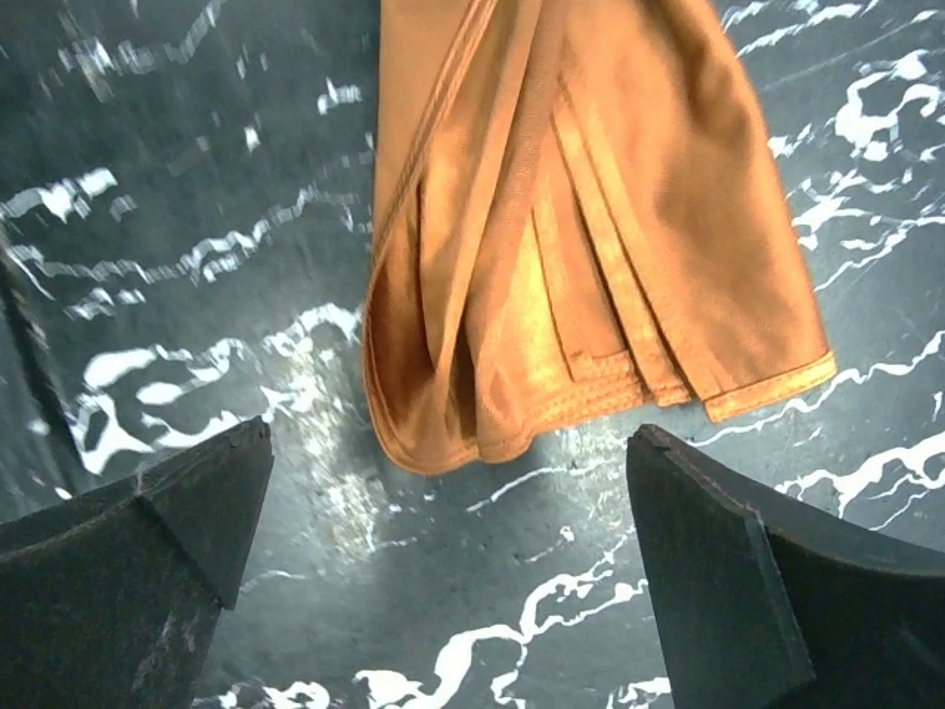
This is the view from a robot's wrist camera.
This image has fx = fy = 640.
gripper to the cloth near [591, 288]: go left or go right?

right

tcp to the cloth along the approach axis, how far
Report lengths in millimetres. Digits only.

90

